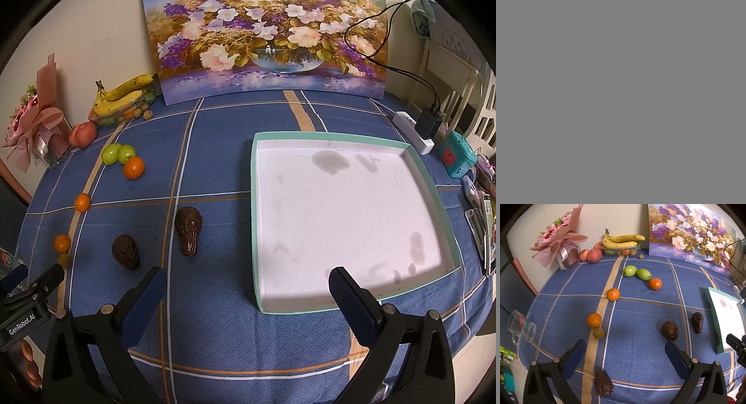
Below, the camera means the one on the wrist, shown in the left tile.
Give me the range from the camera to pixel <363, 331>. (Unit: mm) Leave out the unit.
60
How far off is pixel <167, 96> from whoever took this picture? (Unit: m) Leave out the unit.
0.384
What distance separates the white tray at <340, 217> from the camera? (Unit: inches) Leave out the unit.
8.5
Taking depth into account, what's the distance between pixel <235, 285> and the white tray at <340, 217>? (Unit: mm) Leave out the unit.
147
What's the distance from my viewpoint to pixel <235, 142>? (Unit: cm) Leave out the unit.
29.4
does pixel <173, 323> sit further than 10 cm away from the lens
Yes
